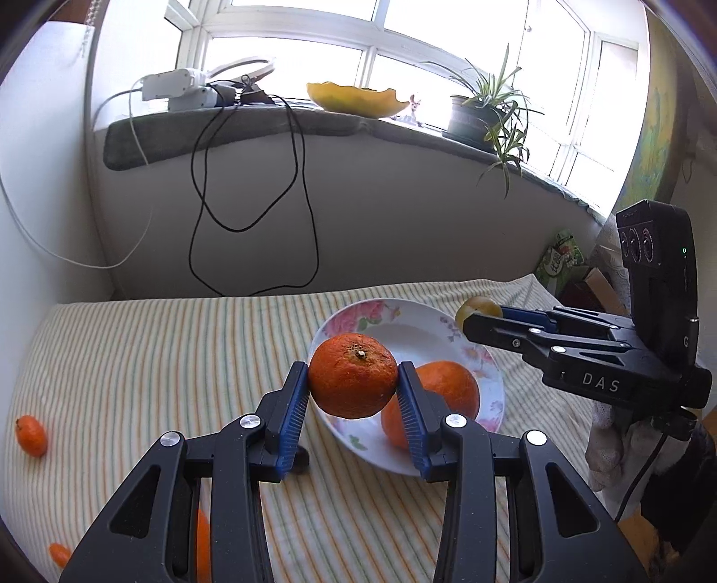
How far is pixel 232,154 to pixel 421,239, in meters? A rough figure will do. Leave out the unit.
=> 0.40
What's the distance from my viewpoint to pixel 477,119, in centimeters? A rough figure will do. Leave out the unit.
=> 44
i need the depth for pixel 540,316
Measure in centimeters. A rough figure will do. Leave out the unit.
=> 16
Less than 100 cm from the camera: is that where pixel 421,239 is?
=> Yes.
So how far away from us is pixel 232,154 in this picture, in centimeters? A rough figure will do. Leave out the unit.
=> 34
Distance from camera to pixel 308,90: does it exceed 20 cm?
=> Yes.
